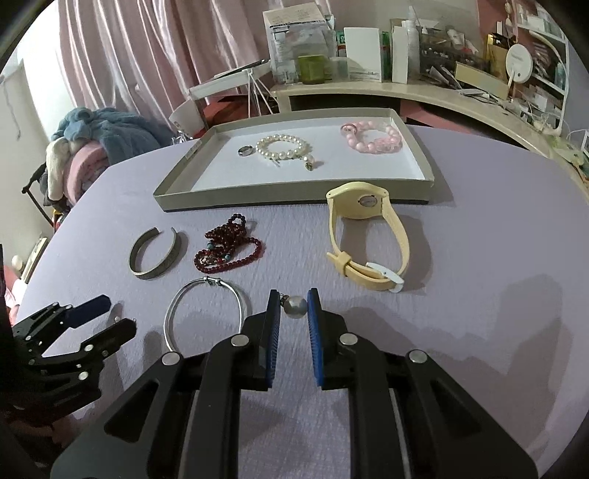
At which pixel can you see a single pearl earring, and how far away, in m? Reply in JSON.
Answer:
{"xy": [295, 307], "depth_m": 0.118}

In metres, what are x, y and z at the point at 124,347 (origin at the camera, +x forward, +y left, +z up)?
(0.141, 0.148, -0.094)

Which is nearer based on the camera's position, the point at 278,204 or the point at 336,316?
the point at 336,316

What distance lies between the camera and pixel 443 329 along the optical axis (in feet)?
0.378

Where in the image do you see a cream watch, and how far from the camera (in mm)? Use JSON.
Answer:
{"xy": [364, 236], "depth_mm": 174}

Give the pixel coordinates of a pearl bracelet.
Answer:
(282, 147)

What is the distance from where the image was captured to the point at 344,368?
6.7 centimetres

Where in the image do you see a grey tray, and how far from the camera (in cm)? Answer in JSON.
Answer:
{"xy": [177, 186], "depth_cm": 26.2}

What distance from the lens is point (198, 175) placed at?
0.287m

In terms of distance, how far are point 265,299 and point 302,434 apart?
9.5cm

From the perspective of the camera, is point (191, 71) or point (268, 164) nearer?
point (268, 164)

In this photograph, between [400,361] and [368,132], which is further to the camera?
[368,132]

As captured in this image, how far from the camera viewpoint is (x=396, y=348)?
0.116m

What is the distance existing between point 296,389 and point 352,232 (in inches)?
4.86

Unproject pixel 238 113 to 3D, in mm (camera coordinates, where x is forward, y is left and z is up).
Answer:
(656, 185, 420)

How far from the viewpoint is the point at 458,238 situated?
0.154m

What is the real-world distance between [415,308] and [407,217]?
0.274ft

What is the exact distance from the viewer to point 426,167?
181 mm

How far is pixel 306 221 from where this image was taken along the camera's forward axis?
19.6 cm

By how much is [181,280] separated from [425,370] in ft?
0.609

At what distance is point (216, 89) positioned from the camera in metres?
0.528

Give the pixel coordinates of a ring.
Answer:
(245, 150)

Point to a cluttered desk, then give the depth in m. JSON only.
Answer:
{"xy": [387, 88], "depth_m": 0.492}
